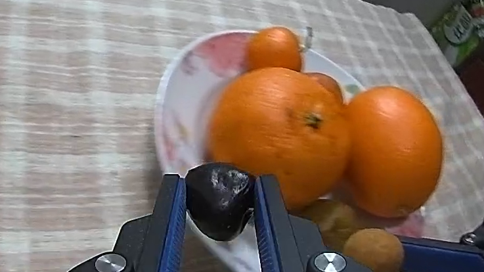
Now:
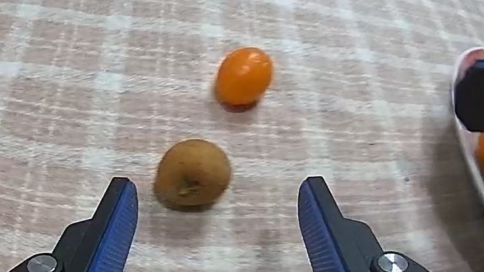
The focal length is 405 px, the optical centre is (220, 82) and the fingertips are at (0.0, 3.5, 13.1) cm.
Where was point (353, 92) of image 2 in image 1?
[72, 84]
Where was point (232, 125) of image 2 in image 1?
out of view
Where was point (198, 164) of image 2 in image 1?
out of view
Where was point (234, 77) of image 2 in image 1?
out of view
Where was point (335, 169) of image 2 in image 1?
[30, 161]
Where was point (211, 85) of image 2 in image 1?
out of view
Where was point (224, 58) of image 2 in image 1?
out of view
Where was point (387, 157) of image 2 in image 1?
[95, 150]
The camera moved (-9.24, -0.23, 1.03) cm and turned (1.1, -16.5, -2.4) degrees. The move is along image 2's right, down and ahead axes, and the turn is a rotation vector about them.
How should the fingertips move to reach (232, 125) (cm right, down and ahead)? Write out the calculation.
Same point in image 1: out of view, so can't triangulate
Depth ≈ 18.2 cm
Right of the camera = (x − centre x) × depth ÷ focal length = (232 − 220) × 18.2 ÷ 405 = 0.5 cm
Down from the camera = (y − centre y) × depth ÷ focal length = (125 − 82) × 18.2 ÷ 405 = 1.9 cm
Offset = (right, down, depth) − fingertips = (0.5, 1.9, 18.2) − (0.0, 3.5, 13.1) = (0.5, -1.6, 5.1) cm
If I closed now, would that point be between the fingertips? no
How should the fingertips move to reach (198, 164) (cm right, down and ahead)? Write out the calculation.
Same point in image 1: out of view, so can't triangulate
Depth ≈ 14.3 cm
Right of the camera = (x − centre x) × depth ÷ focal length = (198 − 220) × 14.3 ÷ 405 = -0.8 cm
Down from the camera = (y − centre y) × depth ÷ focal length = (164 − 82) × 14.3 ÷ 405 = 2.9 cm
Offset = (right, down, depth) − fingertips = (-0.8, 2.9, 14.3) − (0.0, 3.5, 13.1) = (-0.8, -0.6, 1.2) cm
If I closed now, would that point be between the fingertips? maybe
